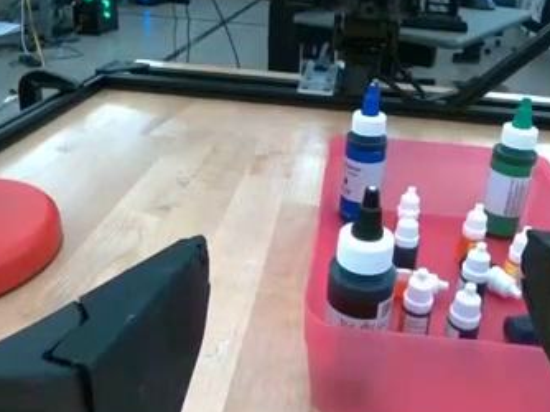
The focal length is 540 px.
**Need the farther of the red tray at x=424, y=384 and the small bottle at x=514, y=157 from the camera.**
the small bottle

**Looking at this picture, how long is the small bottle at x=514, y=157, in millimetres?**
123 mm

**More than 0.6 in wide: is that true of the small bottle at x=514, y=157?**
yes

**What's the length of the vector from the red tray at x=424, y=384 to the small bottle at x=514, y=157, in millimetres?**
226 mm

